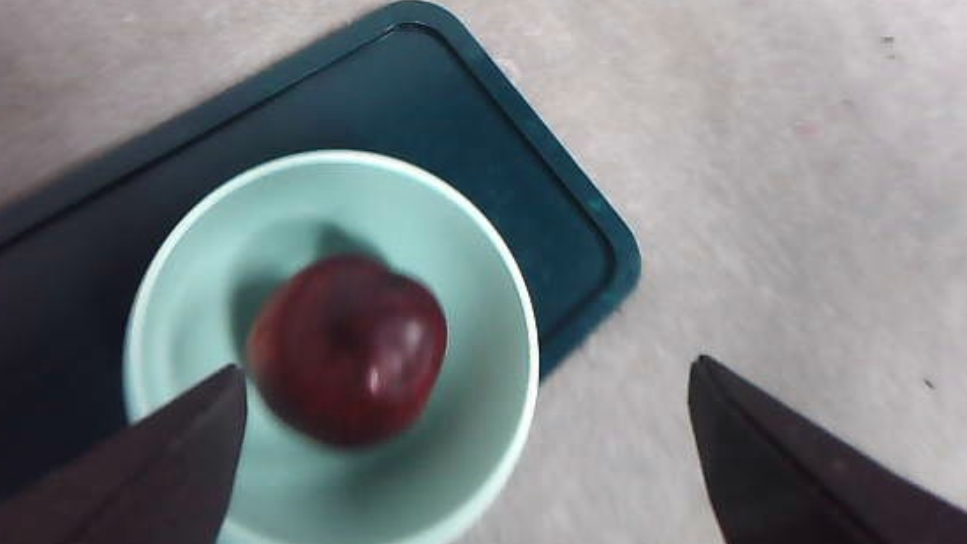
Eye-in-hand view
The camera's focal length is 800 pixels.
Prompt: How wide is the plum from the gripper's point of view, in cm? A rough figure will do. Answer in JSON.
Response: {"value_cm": 6}

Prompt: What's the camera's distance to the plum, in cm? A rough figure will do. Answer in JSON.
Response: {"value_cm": 24}

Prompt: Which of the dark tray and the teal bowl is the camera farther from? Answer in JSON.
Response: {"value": "dark tray"}

